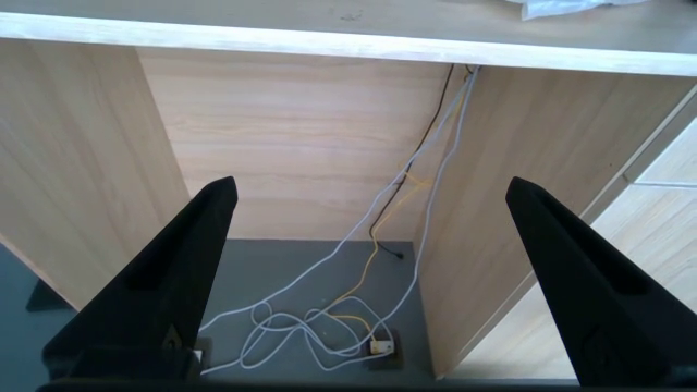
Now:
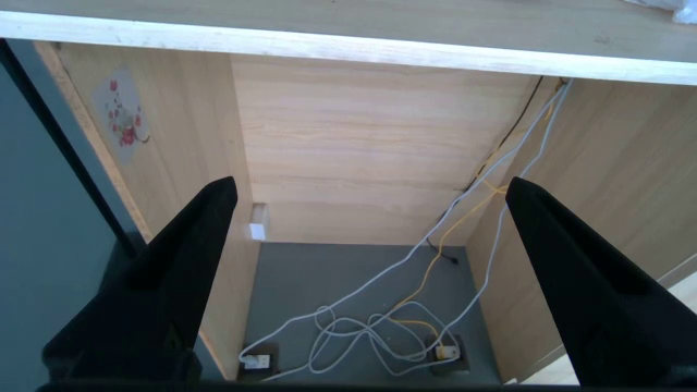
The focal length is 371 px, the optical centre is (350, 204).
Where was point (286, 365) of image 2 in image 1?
[218, 360]
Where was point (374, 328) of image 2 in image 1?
[309, 323]
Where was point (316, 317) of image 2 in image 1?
[252, 312]
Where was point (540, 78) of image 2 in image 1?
[451, 68]
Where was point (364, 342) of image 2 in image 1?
[298, 337]
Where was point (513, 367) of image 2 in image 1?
[443, 360]
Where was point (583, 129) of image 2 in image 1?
[486, 118]
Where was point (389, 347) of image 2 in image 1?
[322, 342]
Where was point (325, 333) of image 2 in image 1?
[259, 328]
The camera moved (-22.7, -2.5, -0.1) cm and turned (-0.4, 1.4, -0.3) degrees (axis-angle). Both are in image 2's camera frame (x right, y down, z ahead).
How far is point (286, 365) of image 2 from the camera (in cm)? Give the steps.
Match in image 1: (218, 360)
Lens distortion: small
Without the rotation = (218, 360) rotated by (0.4, -1.4, 0.3) degrees = (207, 358)
Shift in x = 207 - 286 = -79 px
Pixels from centre = 207 - 350 = -143 px
Depth = (focal length * move right - pixels from centre * move ahead) / shift = (371 * (-22.7) - (-143) * (-0.1)) / (-79) = (-8421.7 - 14.3) / (-79) = -8436 / (-79) = 106.8 cm
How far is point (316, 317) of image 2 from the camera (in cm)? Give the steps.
Match in image 1: (252, 312)
Lens distortion: small
Without the rotation = (252, 312) rotated by (0.4, -1.4, 0.3) degrees = (242, 309)
Shift in x = 242 - 316 = -74 px
Pixels from centre = 242 - 350 = -108 px
Depth = (focal length * move right - pixels from centre * move ahead) / shift = (371 * (-22.7) - (-108) * (-0.1)) / (-74) = (-8421.7 - 10.8) / (-74) = -8432.5 / (-74) = 114.0 cm
